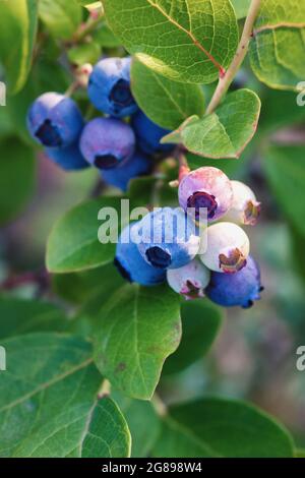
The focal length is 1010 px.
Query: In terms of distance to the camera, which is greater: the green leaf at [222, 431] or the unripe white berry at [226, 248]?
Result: green leaf
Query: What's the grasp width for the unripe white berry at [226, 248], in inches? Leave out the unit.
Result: 0.4
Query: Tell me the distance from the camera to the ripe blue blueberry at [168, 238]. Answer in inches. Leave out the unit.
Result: 8.9
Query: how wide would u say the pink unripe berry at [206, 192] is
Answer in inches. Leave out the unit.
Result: 0.5
